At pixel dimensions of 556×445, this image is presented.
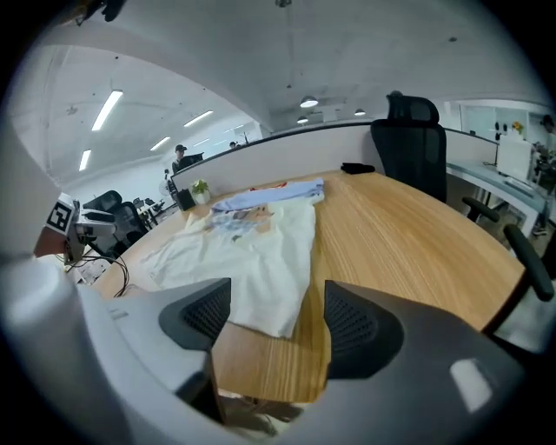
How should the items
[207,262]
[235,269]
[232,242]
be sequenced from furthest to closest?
[232,242], [207,262], [235,269]

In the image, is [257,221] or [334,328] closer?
[334,328]

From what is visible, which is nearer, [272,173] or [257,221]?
[257,221]

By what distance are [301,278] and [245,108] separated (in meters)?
3.616

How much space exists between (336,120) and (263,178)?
6.693 metres

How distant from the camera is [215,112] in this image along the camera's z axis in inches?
153.96

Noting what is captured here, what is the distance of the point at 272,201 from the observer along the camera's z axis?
431mm

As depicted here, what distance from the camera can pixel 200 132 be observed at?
4296 millimetres

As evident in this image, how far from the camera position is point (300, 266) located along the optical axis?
0.187 meters

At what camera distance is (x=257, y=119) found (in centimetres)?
366.8

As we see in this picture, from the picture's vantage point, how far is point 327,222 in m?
0.277

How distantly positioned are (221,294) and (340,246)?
7.60 inches

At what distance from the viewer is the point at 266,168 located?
2.413 feet

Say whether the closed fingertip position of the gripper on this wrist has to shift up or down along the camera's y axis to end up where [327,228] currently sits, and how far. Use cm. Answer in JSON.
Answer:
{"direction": "up", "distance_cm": 3.1}

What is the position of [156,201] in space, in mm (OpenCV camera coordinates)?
(-5294, -706, 4509)

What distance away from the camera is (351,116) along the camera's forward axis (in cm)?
485.4

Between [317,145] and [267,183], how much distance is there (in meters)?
0.359

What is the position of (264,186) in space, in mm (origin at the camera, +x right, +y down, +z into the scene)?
(-77, -173, 722)

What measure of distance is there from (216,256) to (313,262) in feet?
0.608

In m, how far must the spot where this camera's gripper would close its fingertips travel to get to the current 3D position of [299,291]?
0.071

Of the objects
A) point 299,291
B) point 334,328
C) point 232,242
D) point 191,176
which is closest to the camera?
point 334,328

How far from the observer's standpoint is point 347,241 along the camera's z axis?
21.3 centimetres

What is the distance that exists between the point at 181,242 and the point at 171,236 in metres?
0.112

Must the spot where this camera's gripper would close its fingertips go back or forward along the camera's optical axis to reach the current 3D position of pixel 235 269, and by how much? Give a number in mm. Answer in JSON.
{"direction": "forward", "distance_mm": 99}

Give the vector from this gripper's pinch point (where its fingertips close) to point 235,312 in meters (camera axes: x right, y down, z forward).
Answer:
(-0.048, 0.070, 0.037)

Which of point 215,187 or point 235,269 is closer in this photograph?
point 235,269

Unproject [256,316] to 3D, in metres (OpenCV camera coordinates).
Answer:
(-0.026, 0.120, 0.136)
